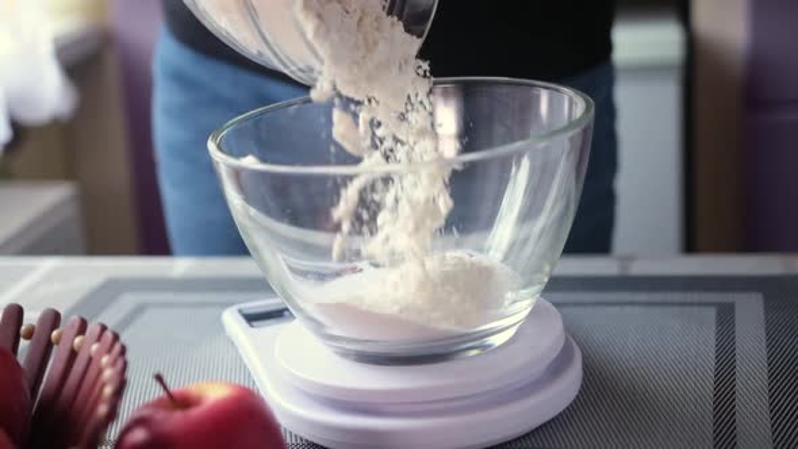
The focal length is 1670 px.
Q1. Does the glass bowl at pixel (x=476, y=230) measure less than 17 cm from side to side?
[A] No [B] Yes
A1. A

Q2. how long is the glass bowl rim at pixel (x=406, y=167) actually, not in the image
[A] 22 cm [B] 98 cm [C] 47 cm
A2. A

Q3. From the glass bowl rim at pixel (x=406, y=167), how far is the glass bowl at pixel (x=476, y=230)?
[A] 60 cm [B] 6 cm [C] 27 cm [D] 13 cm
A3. D

